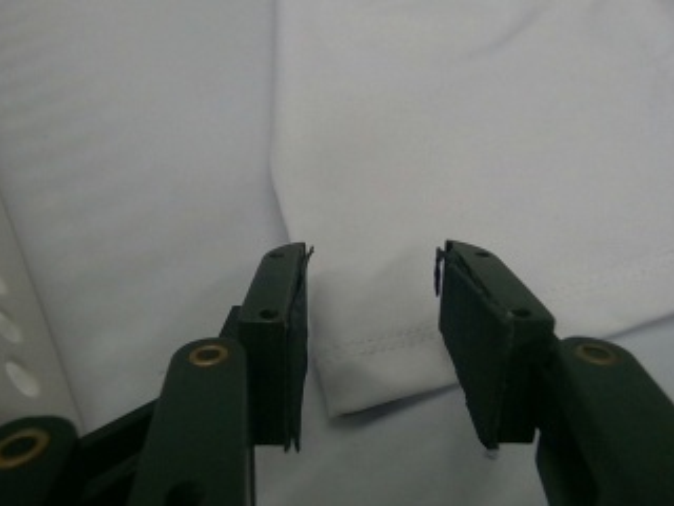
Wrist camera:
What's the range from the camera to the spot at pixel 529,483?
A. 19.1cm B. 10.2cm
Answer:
B
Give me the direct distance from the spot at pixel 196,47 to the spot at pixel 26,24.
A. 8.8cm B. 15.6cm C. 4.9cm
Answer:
A
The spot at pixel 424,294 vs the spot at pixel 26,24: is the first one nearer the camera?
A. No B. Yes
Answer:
B
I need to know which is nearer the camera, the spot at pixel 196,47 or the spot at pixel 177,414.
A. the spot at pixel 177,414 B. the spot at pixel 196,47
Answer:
A
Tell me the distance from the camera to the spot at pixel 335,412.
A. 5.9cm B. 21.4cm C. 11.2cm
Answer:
C
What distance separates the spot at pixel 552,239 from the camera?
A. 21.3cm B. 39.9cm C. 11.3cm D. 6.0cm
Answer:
C
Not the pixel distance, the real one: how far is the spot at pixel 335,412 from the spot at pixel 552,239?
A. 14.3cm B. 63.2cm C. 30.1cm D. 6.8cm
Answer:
D
